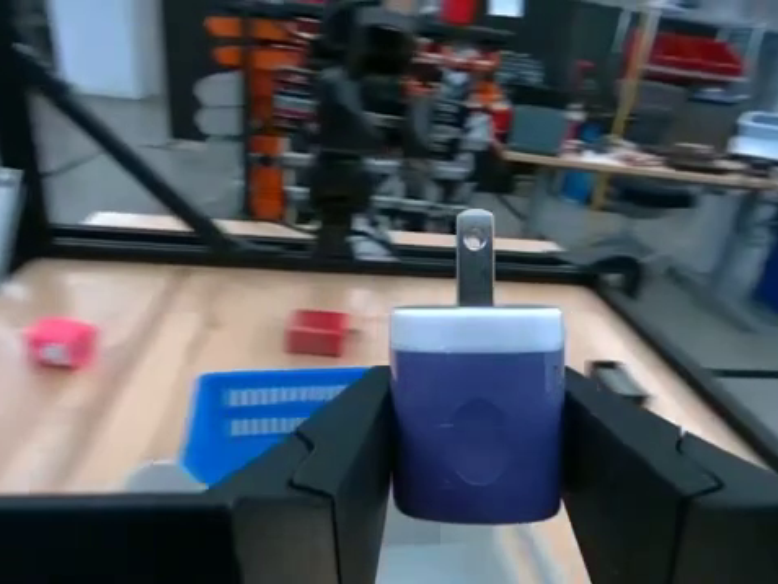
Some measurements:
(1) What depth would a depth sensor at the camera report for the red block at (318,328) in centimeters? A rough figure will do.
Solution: 50 centimetres
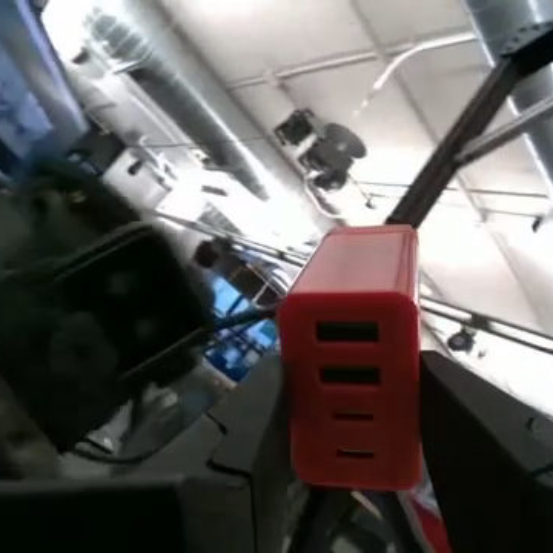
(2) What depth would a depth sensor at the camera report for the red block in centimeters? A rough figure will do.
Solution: 9 centimetres
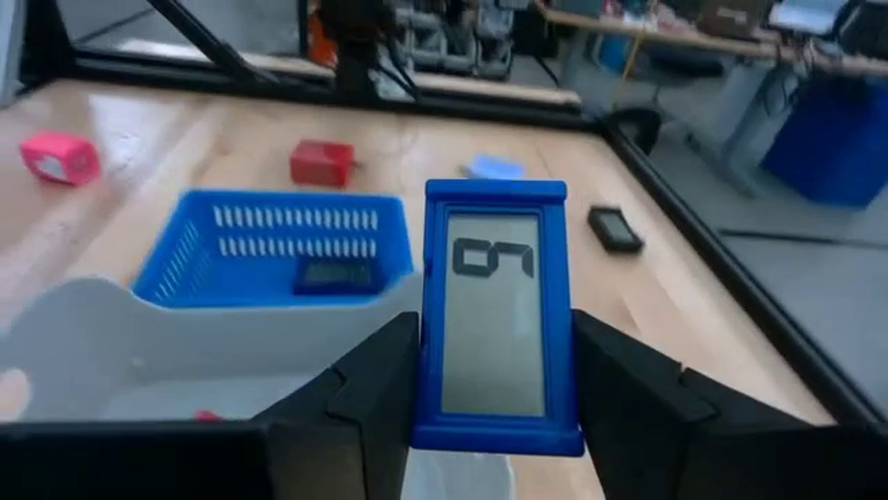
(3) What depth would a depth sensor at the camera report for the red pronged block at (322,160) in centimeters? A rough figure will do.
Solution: 42 centimetres
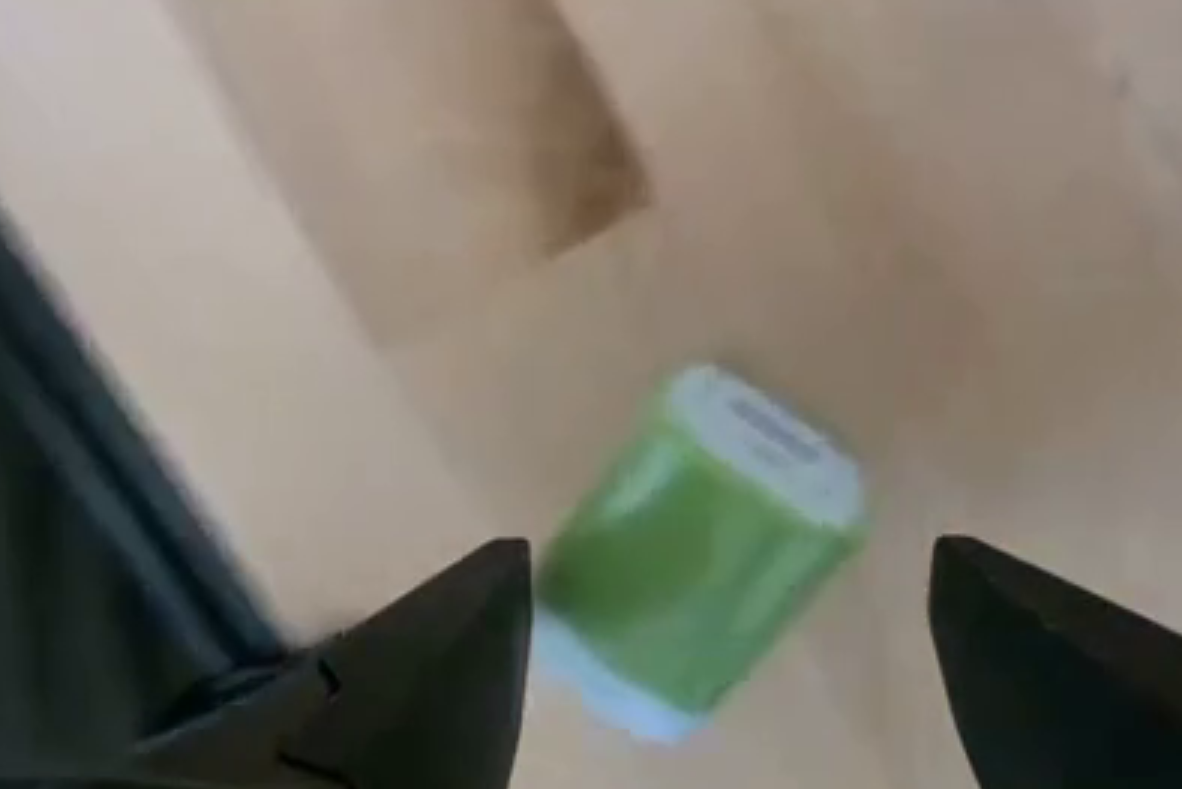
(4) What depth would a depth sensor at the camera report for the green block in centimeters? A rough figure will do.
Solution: 11 centimetres
